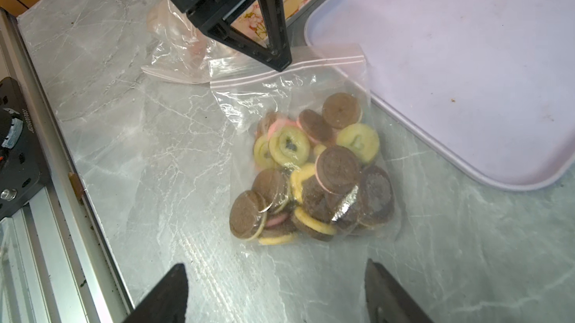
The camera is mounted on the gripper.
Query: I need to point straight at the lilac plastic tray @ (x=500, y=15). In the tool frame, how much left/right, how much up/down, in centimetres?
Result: Move 19.4 centimetres right and 6.7 centimetres up.
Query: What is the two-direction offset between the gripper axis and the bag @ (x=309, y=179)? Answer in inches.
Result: It's 0.9 inches right and 1.0 inches down in the gripper's frame.
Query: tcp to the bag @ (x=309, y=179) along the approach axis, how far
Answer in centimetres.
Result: About 9.0 centimetres, forward only.
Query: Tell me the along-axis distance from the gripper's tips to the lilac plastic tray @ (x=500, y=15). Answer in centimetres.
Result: Roughly 18.6 centimetres ahead of the tips.
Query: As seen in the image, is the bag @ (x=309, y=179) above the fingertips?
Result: Yes.
